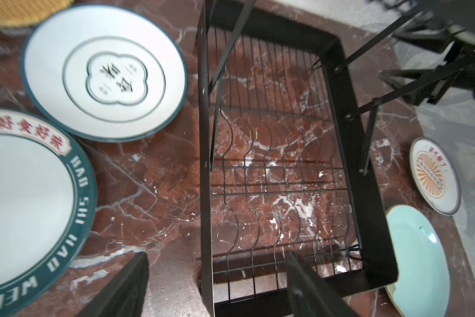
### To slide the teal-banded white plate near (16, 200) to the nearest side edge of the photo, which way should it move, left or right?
left

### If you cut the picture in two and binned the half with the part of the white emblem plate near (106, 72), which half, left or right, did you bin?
left

